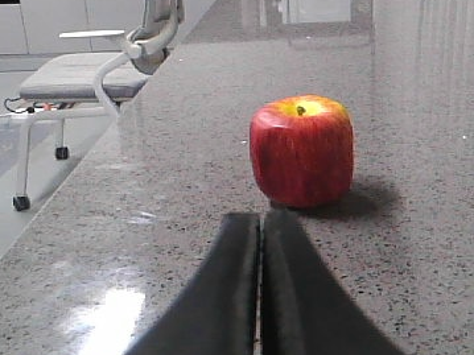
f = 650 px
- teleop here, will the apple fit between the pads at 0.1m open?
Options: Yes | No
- Yes
